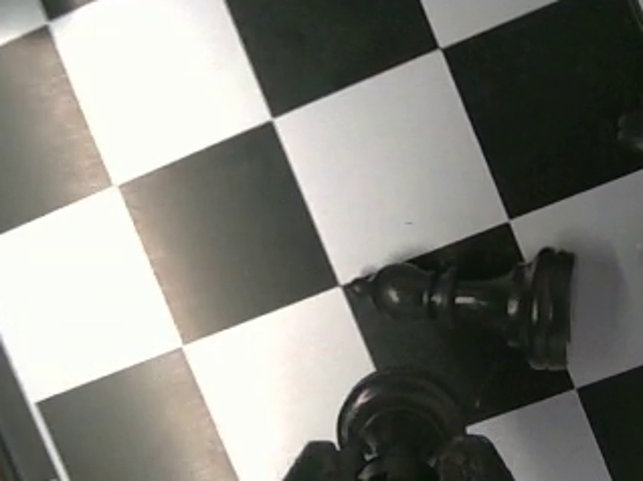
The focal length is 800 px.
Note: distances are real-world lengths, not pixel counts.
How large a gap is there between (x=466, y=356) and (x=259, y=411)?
1.52 inches

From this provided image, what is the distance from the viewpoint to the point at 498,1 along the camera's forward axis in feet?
0.420

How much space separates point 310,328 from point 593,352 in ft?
0.162

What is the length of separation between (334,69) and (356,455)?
0.071 m

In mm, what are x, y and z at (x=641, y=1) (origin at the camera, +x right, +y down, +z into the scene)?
(52, -39, 124)

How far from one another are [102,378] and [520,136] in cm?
8.8

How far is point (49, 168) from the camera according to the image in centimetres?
14.7

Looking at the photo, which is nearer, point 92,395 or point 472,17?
point 472,17

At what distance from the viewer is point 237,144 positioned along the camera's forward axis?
140mm

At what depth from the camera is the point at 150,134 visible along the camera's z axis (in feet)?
0.468

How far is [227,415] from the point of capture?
148mm

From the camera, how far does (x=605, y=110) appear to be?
12.7 centimetres

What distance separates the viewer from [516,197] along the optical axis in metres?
0.132

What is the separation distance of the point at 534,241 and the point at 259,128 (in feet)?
0.168

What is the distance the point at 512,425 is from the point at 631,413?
0.021 m

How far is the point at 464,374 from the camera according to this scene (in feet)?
0.454

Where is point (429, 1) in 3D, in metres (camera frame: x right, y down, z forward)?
(0.018, -0.040, 0.130)

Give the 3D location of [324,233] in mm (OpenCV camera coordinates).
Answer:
(1, -1, 139)

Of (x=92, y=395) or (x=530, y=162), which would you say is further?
(x=92, y=395)

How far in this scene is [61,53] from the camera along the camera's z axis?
5.65 inches
